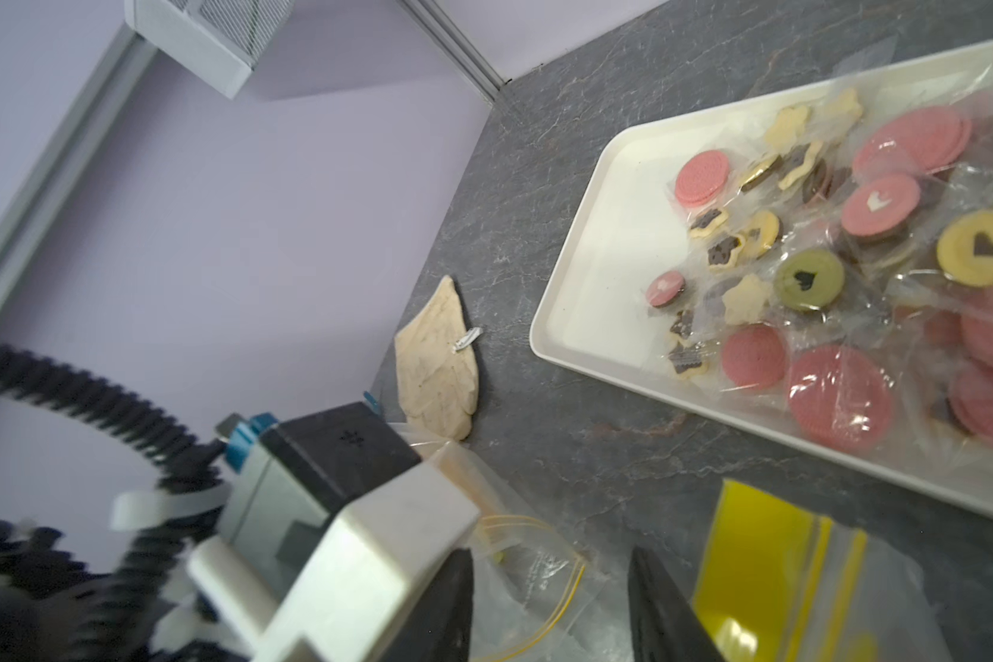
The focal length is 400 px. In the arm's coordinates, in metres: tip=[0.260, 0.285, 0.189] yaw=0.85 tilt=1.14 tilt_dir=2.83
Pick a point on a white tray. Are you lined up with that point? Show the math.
White tray: at (591, 296)
Spot straight below the gripper: (772, 588)
Error right in the picture ≈ -0.094 m
Error up in the picture ≈ 0.218 m
Picture right, in the arm's axes = (cos(yaw), sin(yaw)) = (cos(0.85), sin(0.85)) = (0.660, 0.751)
Picture up, in the arm's axes = (-sin(yaw), cos(yaw)) = (-0.751, 0.660)
Move = error right · picture right + error up · picture up = -0.094 · (0.660, 0.751) + 0.218 · (-0.751, 0.660) = (-0.226, 0.073) m
Goal = tip + move = (0.260, 0.285) + (-0.226, 0.073) = (0.034, 0.358) m
Distance to move = √((-0.226)² + 0.073²) = 0.237 m
Lined up (within 0.02 m)? 0.237 ≥ 0.02, so no
